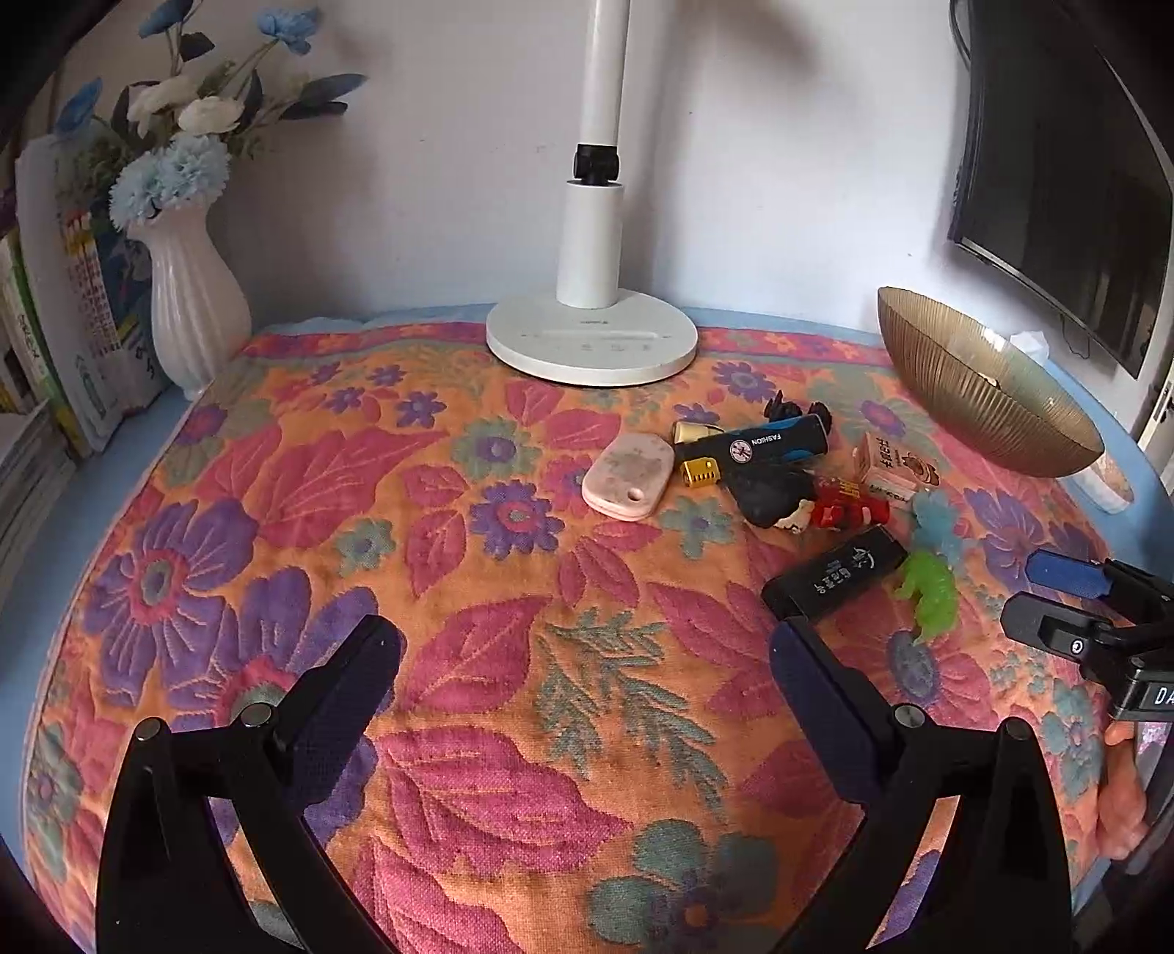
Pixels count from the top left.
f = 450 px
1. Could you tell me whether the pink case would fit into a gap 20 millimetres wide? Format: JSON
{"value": false}
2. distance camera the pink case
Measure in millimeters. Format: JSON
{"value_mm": 202}
